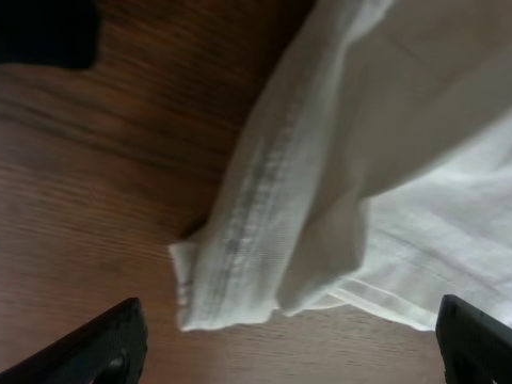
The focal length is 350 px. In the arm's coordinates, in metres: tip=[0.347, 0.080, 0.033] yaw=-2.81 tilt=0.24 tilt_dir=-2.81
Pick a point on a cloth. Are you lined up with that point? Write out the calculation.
Cloth: at (41, 32)
Spot straight below the gripper: (267, 234)
Offset right in the picture ≈ -0.057 m
Offset up in the picture ≈ 0.070 m
Picture right, in the arm's axes = (cos(yaw), sin(yaw)) = (cos(-2.81), sin(-2.81)) = (-0.946, -0.326)
Picture up, in the arm's axes = (-sin(yaw), cos(yaw)) = (0.326, -0.946)
Move = offset right · picture right + offset up · picture up = -0.057 · (-0.946, -0.326) + 0.070 · (0.326, -0.946) = (0.077, -0.048) m
Goal = tip + move = (0.347, 0.080) + (0.077, -0.048) = (0.424, 0.032) m
Length of the move = √(0.077² + (-0.048)²) = 0.091 m
Lined up (within 0.02 m)? 0.091 ≥ 0.02, so no
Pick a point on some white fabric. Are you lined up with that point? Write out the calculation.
White fabric: at (429, 181)
Spot straight below the gripper: (267, 234)
Offset right in the picture ≈ 0.068 m
Offset up in the picture ≈ 0.014 m
Picture right, in the arm's axes = (cos(yaw), sin(yaw)) = (cos(-2.81), sin(-2.81)) = (-0.946, -0.326)
Picture up, in the arm's axes = (-sin(yaw), cos(yaw)) = (0.326, -0.946)
Move = offset right · picture right + offset up · picture up = 0.068 · (-0.946, -0.326) + 0.014 · (0.326, -0.946) = (-0.060, -0.035) m
Goal = tip + move = (0.347, 0.080) + (-0.060, -0.035) = (0.287, 0.045) m
Length of the move = √((-0.060)² + (-0.035)²) = 0.069 m
Lined up (within 0.02 m)? 0.069 ≥ 0.02, so no
